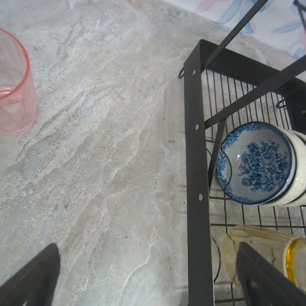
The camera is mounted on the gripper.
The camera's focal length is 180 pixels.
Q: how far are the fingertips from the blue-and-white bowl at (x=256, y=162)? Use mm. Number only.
276

